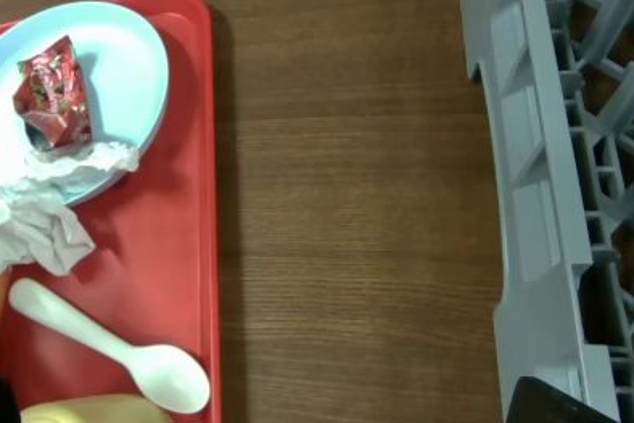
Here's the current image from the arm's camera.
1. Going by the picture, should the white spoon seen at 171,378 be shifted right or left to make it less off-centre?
Right
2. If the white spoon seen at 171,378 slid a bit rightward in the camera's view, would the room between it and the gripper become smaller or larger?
Smaller
